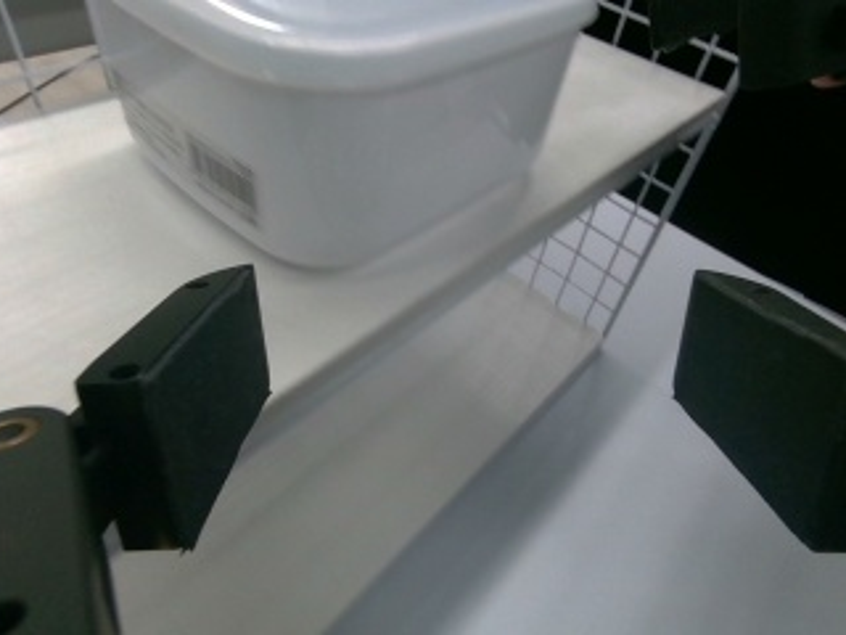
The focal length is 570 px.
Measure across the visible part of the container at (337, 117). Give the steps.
Physical size ≈ 13.2 cm
Opposite edges: (133, 133), (543, 133)
Size in the image = 543 - 133 = 410 px
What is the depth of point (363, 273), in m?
0.160
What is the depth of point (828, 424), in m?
0.072
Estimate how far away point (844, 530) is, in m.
0.074
